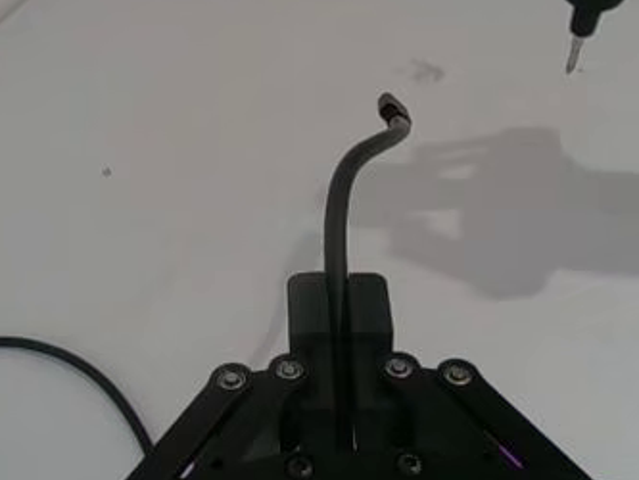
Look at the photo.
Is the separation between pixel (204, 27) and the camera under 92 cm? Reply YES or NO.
YES.

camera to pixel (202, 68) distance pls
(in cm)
49.9 cm.

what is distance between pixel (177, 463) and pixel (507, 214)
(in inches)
11.9 in.

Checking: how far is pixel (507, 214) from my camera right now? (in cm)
39.8 cm.

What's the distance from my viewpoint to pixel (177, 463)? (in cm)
12.8 cm.

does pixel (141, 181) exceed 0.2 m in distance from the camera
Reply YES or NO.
YES.

